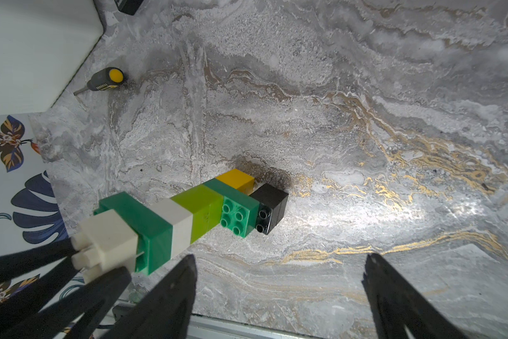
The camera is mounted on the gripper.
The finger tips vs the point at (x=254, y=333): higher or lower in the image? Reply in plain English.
In the image, the finger tips appear higher than the point at (x=254, y=333).
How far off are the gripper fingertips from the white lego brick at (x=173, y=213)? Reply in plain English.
Something like 12.6 cm.
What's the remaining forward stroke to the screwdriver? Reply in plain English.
Estimated 26.1 cm.
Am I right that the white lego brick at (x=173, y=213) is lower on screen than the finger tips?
No.
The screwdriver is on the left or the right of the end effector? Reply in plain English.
Hmm, left.
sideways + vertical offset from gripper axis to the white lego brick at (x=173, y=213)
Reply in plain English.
It's 9.5 cm to the left and 3.8 cm down.
